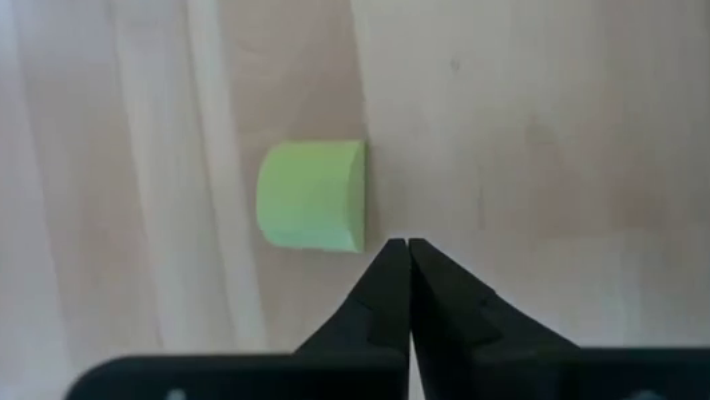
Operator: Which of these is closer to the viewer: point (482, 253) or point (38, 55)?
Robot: point (482, 253)
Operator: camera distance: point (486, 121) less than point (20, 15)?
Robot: yes
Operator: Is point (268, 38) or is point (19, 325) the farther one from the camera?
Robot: point (19, 325)
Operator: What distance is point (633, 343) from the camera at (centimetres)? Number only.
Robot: 11.9
